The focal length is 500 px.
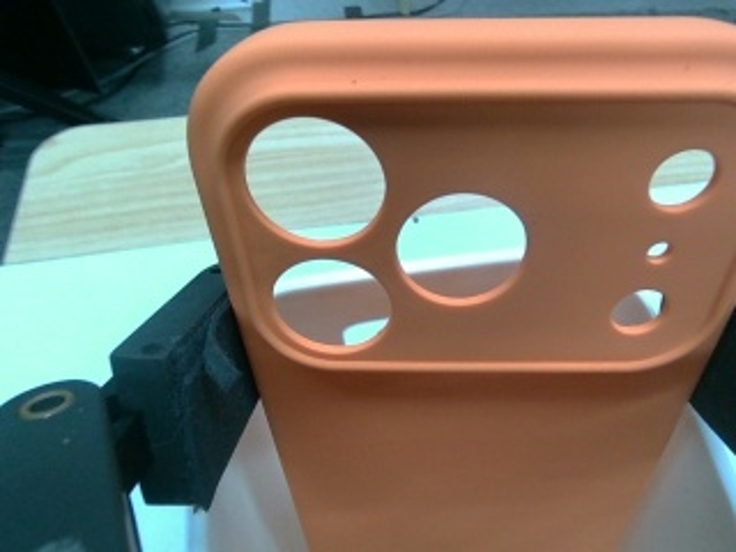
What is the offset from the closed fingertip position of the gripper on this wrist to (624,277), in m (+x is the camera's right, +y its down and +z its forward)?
(0.013, -0.007, -0.051)

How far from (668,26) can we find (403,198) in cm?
3.3

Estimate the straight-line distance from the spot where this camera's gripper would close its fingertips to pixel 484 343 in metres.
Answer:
0.042

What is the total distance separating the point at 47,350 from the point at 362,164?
0.169 metres

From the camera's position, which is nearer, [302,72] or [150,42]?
[302,72]

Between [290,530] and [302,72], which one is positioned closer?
[302,72]

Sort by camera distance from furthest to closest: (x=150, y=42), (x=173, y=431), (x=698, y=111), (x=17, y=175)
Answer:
(x=150, y=42) > (x=17, y=175) > (x=173, y=431) > (x=698, y=111)

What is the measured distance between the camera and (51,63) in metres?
1.105

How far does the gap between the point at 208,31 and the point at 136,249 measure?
141.0 centimetres

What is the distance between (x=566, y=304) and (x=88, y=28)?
4.762ft

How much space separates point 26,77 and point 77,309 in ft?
3.853

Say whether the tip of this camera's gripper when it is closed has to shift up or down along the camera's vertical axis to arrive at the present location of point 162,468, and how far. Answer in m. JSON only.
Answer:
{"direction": "down", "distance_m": 0.019}

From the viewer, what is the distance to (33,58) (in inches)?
42.85

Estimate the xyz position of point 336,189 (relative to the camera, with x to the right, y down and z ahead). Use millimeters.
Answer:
(-16, -46, 267)

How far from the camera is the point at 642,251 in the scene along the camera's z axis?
5.9 centimetres

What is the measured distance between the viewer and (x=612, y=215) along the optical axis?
5.7 cm

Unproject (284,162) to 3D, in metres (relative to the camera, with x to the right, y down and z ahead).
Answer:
(-0.045, -0.062, 0.279)

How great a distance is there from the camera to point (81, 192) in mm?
276

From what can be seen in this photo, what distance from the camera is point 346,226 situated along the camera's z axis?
0.233 metres

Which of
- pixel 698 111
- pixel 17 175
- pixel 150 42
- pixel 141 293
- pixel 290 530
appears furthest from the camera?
pixel 150 42

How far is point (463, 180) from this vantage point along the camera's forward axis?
58 mm

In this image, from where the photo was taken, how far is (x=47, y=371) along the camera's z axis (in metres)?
0.214

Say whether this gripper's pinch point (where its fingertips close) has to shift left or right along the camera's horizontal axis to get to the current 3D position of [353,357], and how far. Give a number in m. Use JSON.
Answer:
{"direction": "left", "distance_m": 0.022}

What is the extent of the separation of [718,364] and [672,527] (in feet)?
0.423

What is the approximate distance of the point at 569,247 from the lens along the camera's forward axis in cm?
6.0

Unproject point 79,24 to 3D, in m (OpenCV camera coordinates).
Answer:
(-0.651, -0.573, 1.193)
